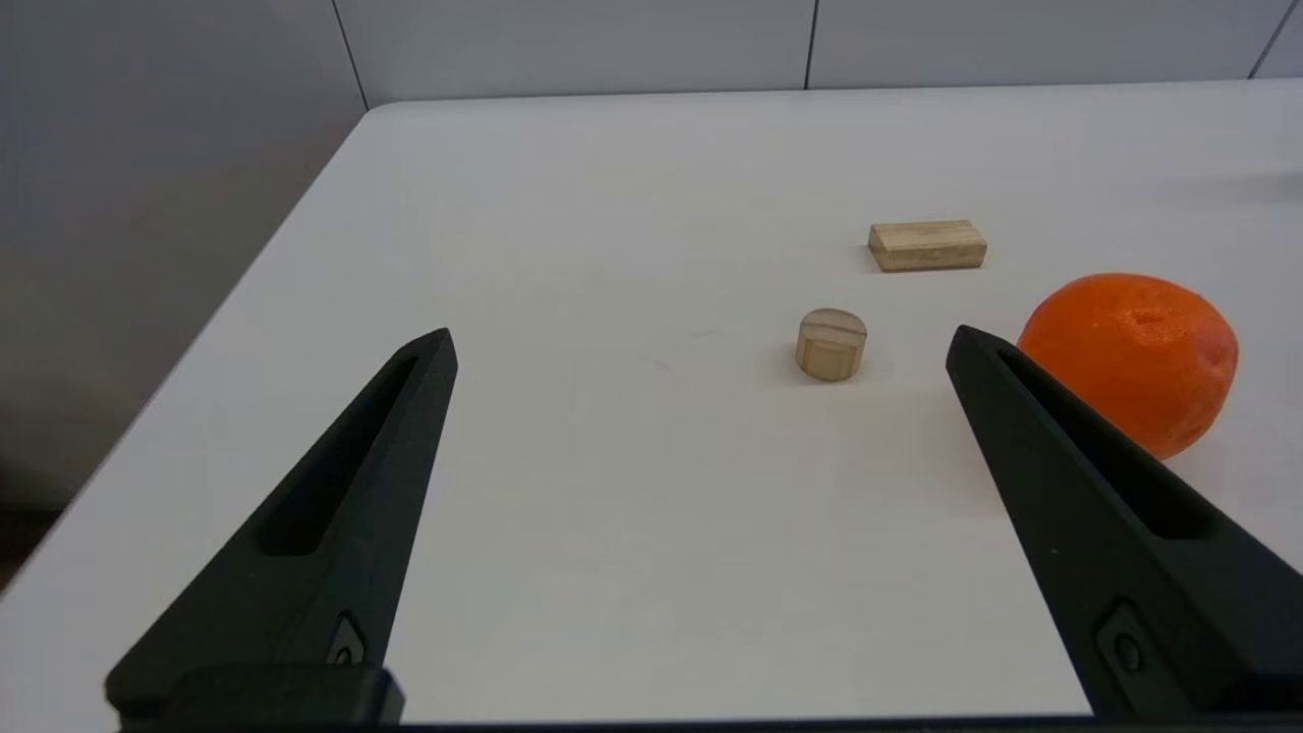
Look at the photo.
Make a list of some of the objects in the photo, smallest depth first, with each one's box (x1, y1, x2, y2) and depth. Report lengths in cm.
- orange round fruit: [1018, 273, 1238, 460]; 22.9 cm
- wooden cylinder: [796, 308, 866, 382]; 30.7 cm
- wooden rectangular block: [868, 220, 986, 272]; 37.6 cm

